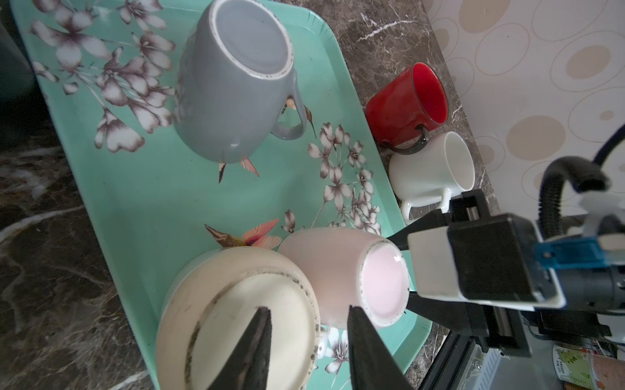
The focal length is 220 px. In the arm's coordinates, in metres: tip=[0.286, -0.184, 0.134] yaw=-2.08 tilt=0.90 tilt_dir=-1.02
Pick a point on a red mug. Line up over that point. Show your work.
Red mug: at (407, 110)
Going straight down, the gripper lands at: (294, 312)
Offset right in the image ≈ 0.184 m
Offset up in the image ≈ 0.200 m
Image right, in the arm's axes = (cos(yaw), sin(yaw)) = (cos(-2.08), sin(-2.08)) = (-0.487, -0.873)
Image up, in the arm's axes = (-sin(yaw), cos(yaw)) = (0.873, -0.487)
Move = offset right * image right + offset up * image up = 0.184 * (-0.487, -0.873) + 0.200 * (0.873, -0.487) = (0.085, -0.258) m
Target = tip + move = (0.286, -0.184) + (0.085, -0.258) = (0.371, -0.442) m
Length of the move = sqrt(0.085^2 + (-0.258)^2) = 0.272 m
Lined up before the move (within 0.02 m)? 0.272 >= 0.02, so no
